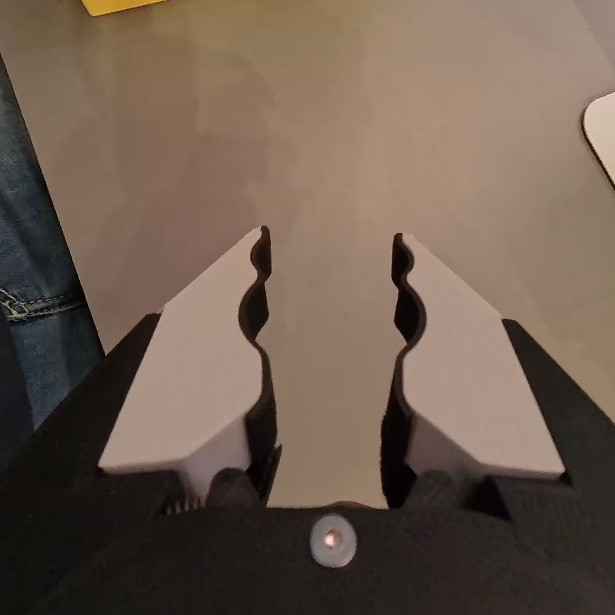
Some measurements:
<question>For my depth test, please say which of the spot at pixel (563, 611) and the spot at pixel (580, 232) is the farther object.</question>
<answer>spot at pixel (580, 232)</answer>
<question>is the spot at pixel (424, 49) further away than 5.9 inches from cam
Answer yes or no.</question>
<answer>yes</answer>
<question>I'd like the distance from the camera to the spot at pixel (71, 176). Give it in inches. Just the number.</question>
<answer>10.1</answer>
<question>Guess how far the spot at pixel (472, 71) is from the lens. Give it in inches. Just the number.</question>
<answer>12.0</answer>
